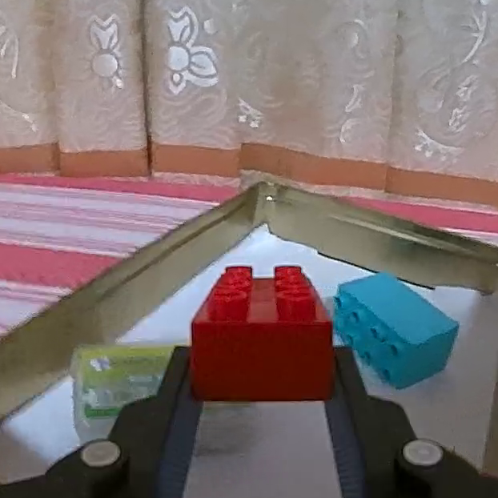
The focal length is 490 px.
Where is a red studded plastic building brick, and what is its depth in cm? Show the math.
Location: (259, 335)
Opposite edges: (191, 333), (331, 333)
Size in the image = 331 - 191 = 140 px
True size ≈ 3.0 cm
Distance from the camera = focal length * true size / size in the image = 490 * 3.0 / 140 = 10.5 cm
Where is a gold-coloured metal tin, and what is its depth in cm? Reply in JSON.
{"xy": [28, 360], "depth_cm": 19.1}
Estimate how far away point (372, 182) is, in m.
0.505
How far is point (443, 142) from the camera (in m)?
0.493
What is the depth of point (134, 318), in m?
0.264
